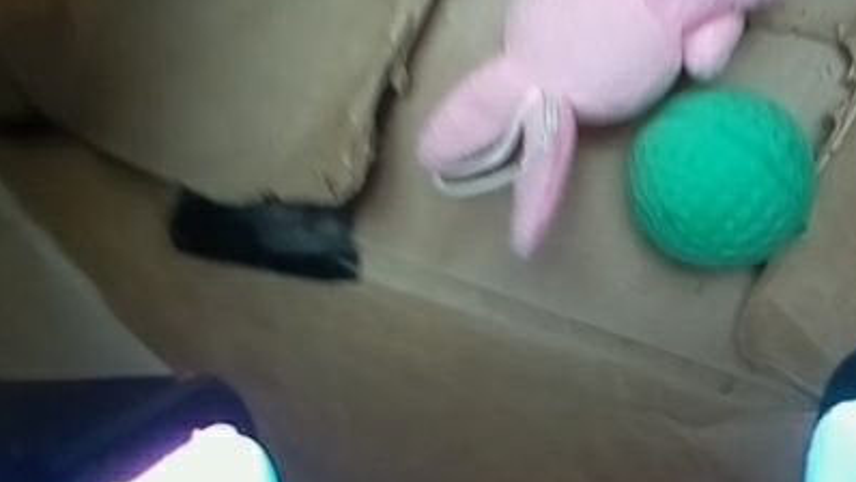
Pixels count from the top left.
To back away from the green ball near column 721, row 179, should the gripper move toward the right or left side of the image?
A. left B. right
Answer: A
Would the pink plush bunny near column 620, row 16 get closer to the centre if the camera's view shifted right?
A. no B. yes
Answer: B
